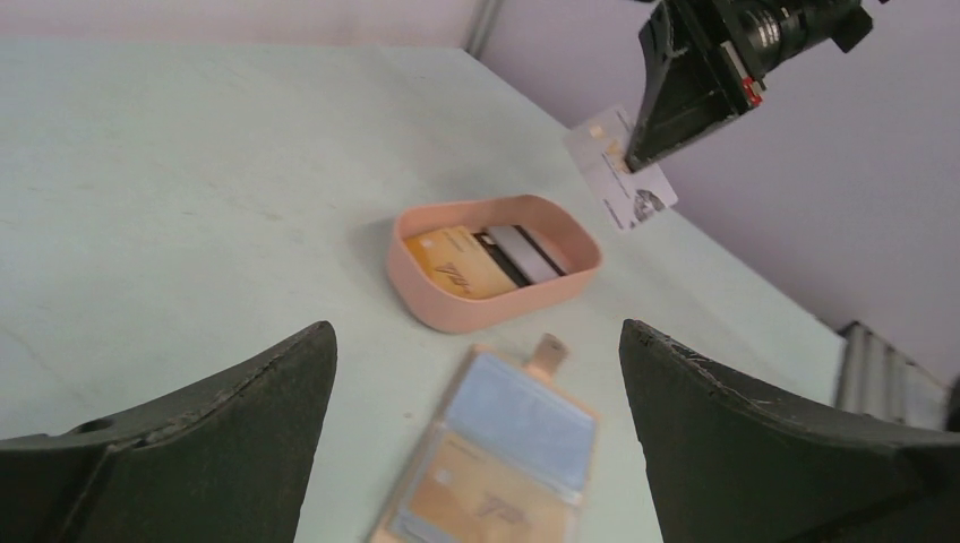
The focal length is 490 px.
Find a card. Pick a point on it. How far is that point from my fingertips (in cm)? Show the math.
Where the fingertips would meet: pixel (477, 331), depth ~ 14.9 cm
Card: pixel (634, 195), depth ~ 35.7 cm
Ahead = object depth - fingertip depth = 35.7 - 14.9 = 20.8 cm
Right of the fingertips ~ 11.3 cm
Down from the fingertips ~ -7.5 cm
Straight-line distance = sqrt(ahead**2 + right**2 + down**2) = sqrt(20.8**2 + 11.3**2 + (-7.5)**2) = 24.8 cm
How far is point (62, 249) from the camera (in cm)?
28.4
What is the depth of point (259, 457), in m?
0.10
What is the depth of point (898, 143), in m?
0.56
